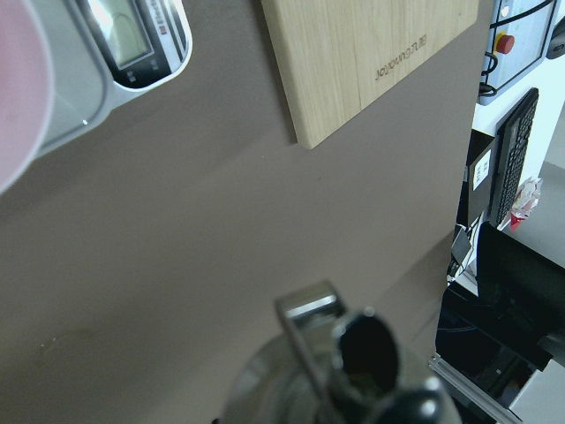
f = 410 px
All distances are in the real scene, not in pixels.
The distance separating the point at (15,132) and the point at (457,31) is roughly 41.5 centimetres.
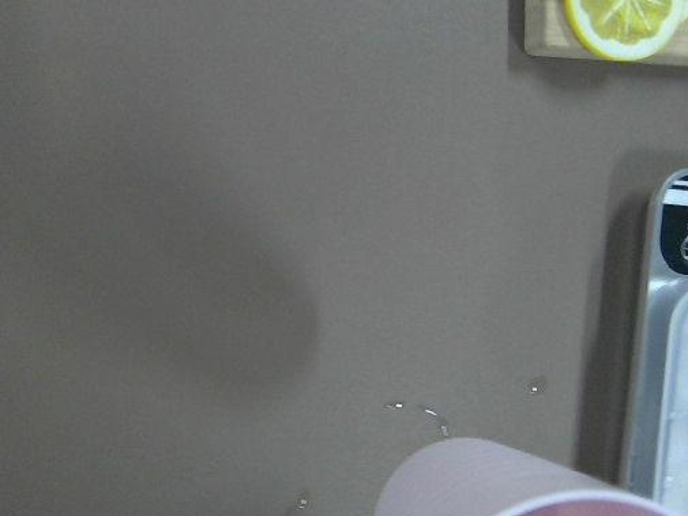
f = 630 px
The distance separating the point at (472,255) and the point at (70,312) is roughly 17.3 centimetres.
